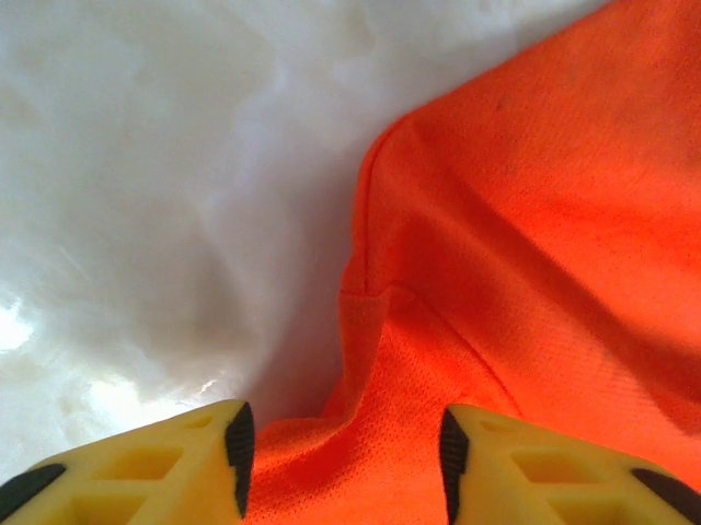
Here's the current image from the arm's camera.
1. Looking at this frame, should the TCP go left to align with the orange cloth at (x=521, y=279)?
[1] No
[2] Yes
1
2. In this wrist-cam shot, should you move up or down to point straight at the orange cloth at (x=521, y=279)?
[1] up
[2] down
1
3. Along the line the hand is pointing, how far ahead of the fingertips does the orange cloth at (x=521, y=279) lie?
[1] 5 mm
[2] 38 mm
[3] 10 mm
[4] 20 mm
2
